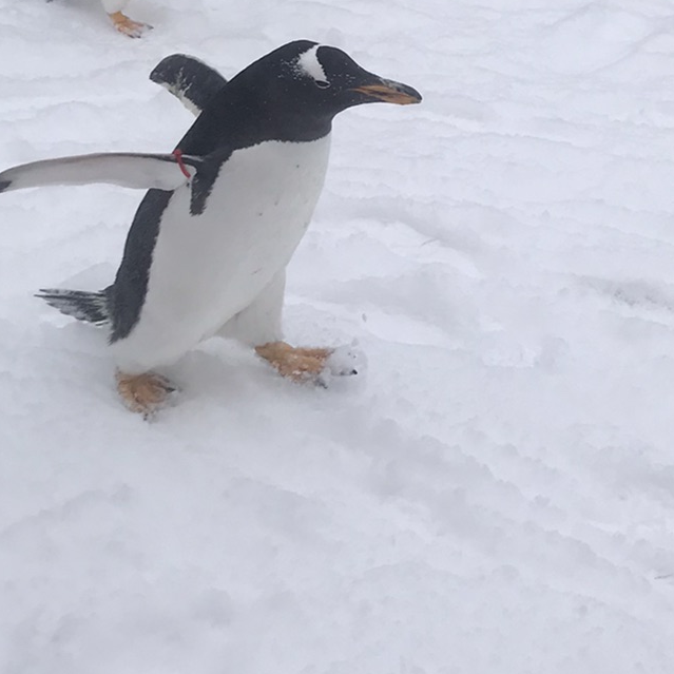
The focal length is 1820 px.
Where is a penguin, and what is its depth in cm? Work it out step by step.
Pixel: (218, 214)
Endpoints: (117, 388), (320, 44)
Apparent size = √((320 − 117)² + (388 − 44)²) = 399 px
Physical size ≈ 63.6 cm
Depth = focal length × physical size / apparent size = 1820 × 63.6 / 399 = 290.1 cm
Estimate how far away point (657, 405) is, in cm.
328.6
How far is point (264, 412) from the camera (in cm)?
309.6
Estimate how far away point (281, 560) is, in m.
2.86
